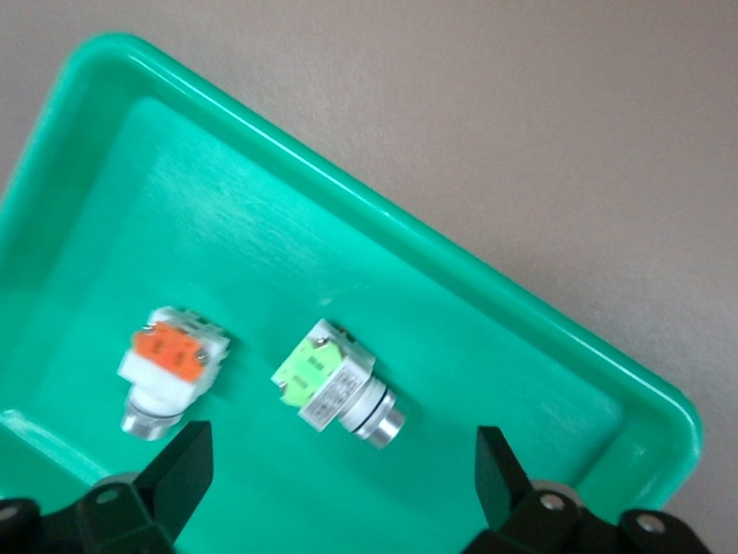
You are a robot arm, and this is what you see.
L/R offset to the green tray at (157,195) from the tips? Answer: Left 101 millimetres.
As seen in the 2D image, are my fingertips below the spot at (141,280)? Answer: Yes.
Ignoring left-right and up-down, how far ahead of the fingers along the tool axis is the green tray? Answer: 75 millimetres.
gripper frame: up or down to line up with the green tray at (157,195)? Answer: Up.
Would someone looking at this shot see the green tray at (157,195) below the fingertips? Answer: No.
